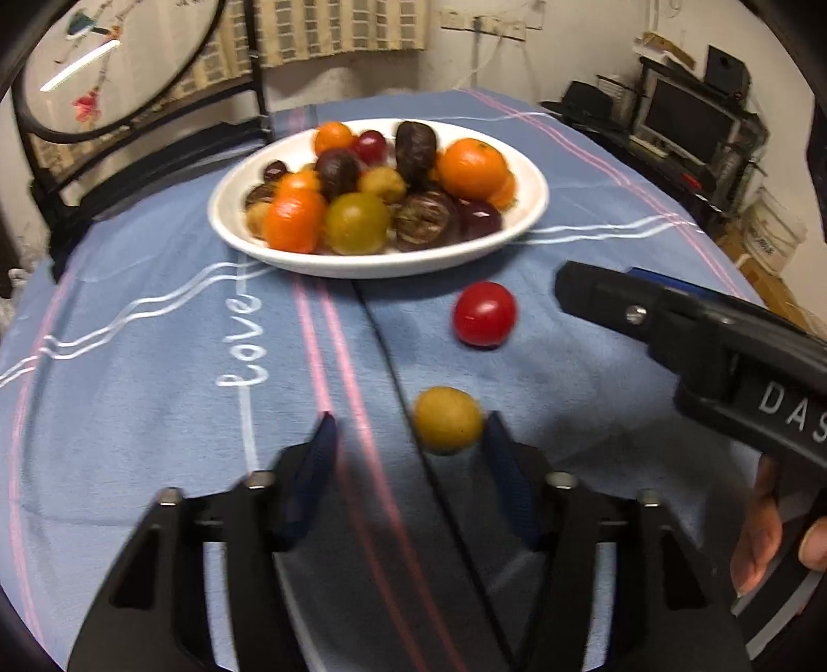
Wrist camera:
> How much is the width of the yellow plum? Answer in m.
0.026 m
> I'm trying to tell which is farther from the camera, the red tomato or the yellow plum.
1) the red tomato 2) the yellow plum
1
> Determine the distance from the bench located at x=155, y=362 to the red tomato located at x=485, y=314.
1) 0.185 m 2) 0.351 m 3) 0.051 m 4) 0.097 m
1
